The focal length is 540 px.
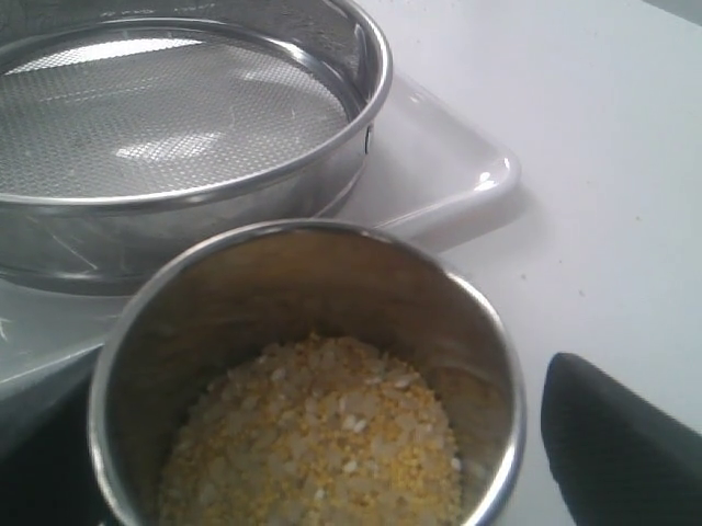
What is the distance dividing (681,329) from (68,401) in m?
0.201

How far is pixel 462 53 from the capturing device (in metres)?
0.367

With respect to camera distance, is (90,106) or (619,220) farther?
(90,106)

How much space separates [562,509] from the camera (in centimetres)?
14.8

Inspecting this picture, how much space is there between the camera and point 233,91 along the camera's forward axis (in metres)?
0.303

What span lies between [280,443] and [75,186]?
179mm

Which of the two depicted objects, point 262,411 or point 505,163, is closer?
point 262,411

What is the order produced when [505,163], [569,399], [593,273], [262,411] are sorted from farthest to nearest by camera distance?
[505,163], [593,273], [262,411], [569,399]

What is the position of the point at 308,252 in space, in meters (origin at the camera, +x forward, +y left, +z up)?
(0.116, 0.009, -0.002)

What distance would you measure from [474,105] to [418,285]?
22.6cm

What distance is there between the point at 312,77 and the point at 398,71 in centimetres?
6.2

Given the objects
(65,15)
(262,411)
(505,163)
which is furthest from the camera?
(65,15)

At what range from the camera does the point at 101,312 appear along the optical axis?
0.619 feet

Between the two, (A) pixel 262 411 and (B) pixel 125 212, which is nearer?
(A) pixel 262 411

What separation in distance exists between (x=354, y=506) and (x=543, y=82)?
30.5 centimetres

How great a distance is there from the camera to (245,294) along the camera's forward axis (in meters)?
0.118

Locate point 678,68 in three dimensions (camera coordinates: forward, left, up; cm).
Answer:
(36.4, -21.9, 11.6)

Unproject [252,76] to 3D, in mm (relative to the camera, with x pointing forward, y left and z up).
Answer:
(315, 56, 97)

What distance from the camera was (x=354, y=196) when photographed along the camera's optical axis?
0.245 m

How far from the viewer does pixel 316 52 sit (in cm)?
30.5

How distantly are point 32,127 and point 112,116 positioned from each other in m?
0.037

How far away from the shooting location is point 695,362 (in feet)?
0.616

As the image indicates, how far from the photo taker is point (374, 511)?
103mm
